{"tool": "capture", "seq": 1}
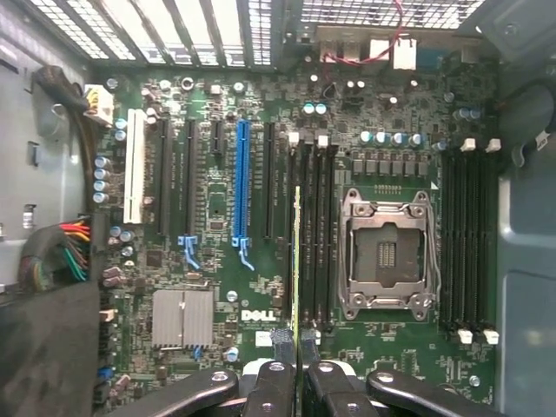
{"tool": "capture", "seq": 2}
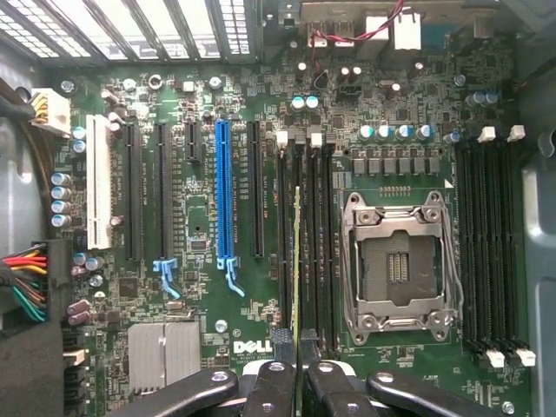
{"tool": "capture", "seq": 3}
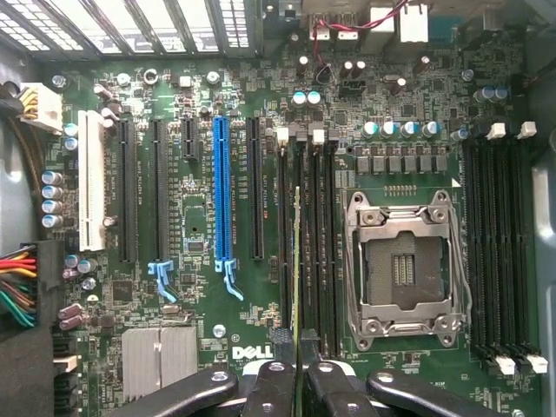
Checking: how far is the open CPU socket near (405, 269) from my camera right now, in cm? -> 22.4 centimeters
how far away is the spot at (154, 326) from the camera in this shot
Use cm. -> 22.0 centimeters
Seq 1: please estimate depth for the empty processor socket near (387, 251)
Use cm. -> 27.1 centimeters
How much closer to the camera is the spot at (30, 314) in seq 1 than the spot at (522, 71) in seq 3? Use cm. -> 5.8 centimeters
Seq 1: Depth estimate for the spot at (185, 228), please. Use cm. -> 25.9 centimeters
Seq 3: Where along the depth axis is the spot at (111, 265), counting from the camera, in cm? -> 22.0 centimeters
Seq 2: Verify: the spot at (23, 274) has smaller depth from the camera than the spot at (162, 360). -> yes
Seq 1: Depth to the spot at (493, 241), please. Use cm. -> 27.5 centimeters
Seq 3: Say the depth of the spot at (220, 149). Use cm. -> 21.7 centimeters
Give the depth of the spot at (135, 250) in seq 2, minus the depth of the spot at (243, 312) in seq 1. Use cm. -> -4.7 centimeters
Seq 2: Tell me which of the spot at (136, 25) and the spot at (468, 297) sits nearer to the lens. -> the spot at (136, 25)
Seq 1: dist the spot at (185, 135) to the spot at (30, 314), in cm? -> 15.4 centimeters
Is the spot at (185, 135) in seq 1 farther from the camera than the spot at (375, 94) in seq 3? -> yes
